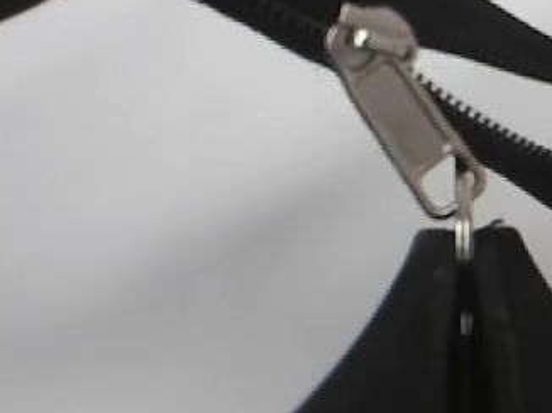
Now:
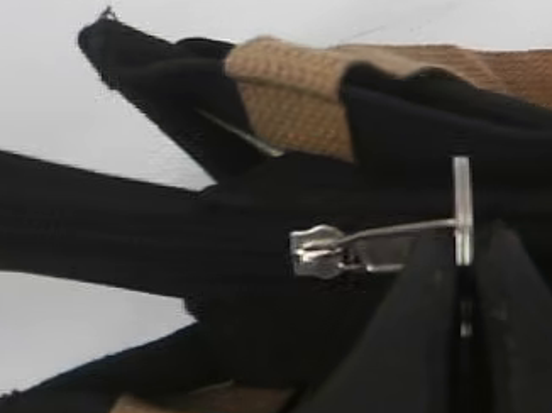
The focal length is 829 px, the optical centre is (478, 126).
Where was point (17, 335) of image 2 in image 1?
[168, 333]
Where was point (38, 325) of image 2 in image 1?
[194, 327]
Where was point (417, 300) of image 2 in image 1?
on the gripper
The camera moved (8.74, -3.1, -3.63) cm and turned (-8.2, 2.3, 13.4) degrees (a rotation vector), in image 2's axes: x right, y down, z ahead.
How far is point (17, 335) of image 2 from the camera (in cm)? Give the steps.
Match in image 1: (168, 333)
Lens distortion: too large to triangulate
Depth by eye: about 38.1 cm
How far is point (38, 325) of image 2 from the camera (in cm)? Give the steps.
Match in image 1: (194, 327)
Lens distortion: small
Without the rotation = (194, 327) rotated by (8.2, -2.3, -13.4) degrees = (206, 270)
Parallax in x = 206 - 38 = 168 px
Pixels from centre = 206 - 478 = -272 px
Depth = (focal length * move right - pixels from centre * move ahead) / parallax = (829 * 8.74 - (-272) * (-3.63)) / 168 = (7245.46 - 987.36) / 168 = 6258.1 / 168 = 37.3 cm
